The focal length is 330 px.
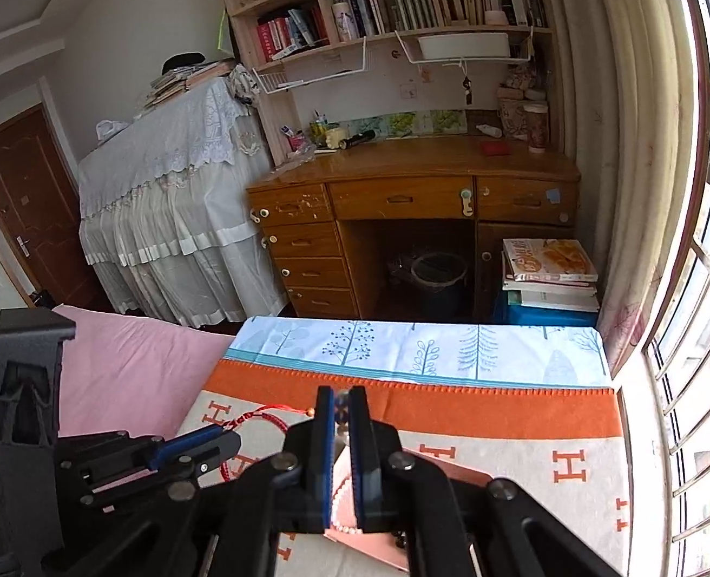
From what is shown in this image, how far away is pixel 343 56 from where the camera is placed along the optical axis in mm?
1205

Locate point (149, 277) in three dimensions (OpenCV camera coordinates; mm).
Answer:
(-1129, -77, 1569)

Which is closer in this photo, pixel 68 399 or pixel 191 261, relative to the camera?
pixel 68 399

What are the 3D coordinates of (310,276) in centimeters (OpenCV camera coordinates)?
(-18.9, -5.2, 139.7)

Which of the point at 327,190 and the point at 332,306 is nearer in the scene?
the point at 327,190

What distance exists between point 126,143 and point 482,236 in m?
1.811

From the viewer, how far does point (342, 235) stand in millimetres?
1237

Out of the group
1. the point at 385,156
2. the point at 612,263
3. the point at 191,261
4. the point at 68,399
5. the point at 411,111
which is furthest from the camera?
the point at 191,261

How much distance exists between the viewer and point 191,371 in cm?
73.9

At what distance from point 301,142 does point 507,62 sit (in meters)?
0.982

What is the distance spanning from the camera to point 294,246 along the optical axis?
131.6 centimetres

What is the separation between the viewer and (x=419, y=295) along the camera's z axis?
1382 mm

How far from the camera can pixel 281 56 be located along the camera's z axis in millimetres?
1097

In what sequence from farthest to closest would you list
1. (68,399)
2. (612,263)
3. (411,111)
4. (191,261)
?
(191,261)
(411,111)
(68,399)
(612,263)

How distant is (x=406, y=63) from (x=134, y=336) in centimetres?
150.7

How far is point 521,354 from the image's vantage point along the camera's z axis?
0.451m

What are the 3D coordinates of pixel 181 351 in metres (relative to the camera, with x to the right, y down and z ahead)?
(-0.477, 0.169, 0.807)

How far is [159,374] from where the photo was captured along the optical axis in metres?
0.750

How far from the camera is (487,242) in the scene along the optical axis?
103.6 centimetres

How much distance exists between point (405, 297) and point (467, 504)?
4.706 feet

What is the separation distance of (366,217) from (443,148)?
404mm

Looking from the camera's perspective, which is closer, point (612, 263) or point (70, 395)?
point (612, 263)

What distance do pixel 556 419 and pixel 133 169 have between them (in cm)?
190.2
